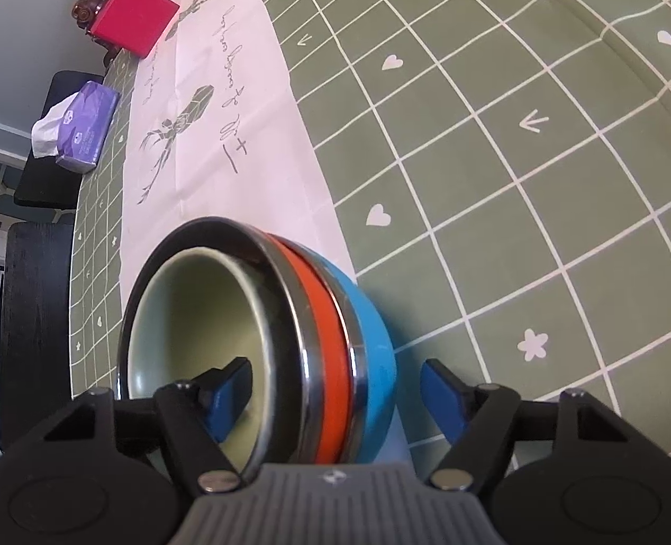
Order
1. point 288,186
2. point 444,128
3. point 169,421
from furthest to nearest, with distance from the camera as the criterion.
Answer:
point 288,186, point 444,128, point 169,421

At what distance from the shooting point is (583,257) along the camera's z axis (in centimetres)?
14.5

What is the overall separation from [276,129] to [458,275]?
18.0 centimetres

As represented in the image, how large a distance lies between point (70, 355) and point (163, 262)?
491 mm

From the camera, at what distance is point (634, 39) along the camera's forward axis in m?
0.132

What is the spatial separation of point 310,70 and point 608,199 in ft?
0.744

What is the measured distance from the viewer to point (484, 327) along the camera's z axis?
6.58 inches

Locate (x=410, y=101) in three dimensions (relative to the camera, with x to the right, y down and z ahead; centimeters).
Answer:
(4.4, -9.9, 21.4)

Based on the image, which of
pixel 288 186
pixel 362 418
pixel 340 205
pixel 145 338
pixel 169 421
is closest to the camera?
pixel 169 421

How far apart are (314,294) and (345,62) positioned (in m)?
0.204

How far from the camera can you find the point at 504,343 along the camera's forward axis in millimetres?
160

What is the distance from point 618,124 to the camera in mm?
139

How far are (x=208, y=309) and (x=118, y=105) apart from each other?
25.08 inches

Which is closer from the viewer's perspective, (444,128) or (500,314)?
(500,314)

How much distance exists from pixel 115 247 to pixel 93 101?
1.103ft

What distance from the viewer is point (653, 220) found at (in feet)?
0.413

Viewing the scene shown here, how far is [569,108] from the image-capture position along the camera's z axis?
0.511 ft

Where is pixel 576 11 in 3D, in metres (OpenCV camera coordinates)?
(0.134, -0.145, 0.154)

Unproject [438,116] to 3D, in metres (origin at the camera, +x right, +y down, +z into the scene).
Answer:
(0.056, -0.085, 0.201)

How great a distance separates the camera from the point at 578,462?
5.5 cm

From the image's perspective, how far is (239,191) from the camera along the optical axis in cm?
29.4

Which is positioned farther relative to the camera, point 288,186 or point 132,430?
point 288,186

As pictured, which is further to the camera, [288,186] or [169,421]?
[288,186]
